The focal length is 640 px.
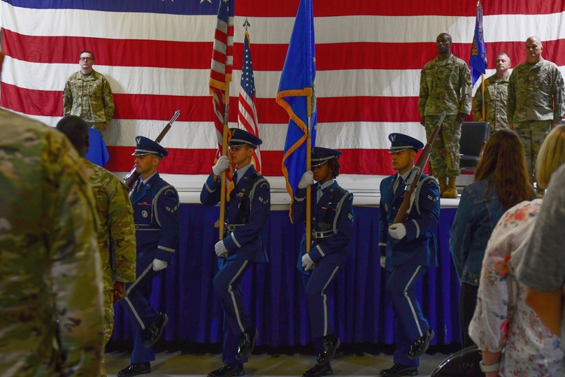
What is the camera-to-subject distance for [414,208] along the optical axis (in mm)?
4473

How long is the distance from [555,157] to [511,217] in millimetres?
206

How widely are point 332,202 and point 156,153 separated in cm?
136

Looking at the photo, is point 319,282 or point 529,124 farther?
point 529,124

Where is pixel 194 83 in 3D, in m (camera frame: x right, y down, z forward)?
(-1.08, -1.28, 7.74)

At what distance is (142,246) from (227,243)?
24.8 inches

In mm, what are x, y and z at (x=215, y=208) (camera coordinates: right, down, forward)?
(-521, 158, 4976)

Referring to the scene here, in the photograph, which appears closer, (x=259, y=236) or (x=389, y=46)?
(x=259, y=236)

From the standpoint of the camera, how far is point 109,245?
3.12 metres

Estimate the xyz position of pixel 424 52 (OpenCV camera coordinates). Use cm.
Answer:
(172, -166, 769)

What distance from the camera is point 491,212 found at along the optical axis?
9.94 feet

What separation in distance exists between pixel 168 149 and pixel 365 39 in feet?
9.02

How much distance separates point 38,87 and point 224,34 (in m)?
3.79

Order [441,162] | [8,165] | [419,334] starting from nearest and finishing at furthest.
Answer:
[8,165], [419,334], [441,162]

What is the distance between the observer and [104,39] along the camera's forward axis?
304 inches

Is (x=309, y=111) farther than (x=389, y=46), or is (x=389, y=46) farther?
(x=389, y=46)

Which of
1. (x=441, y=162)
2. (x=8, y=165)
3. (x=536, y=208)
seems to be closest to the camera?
(x=8, y=165)

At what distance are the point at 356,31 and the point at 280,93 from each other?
308 cm

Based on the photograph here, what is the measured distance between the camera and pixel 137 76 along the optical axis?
25.5 ft

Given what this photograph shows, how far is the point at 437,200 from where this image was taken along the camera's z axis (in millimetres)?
4472

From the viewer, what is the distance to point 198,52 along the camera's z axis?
7.71 meters

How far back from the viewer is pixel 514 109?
6914 millimetres

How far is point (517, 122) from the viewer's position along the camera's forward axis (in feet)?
22.4
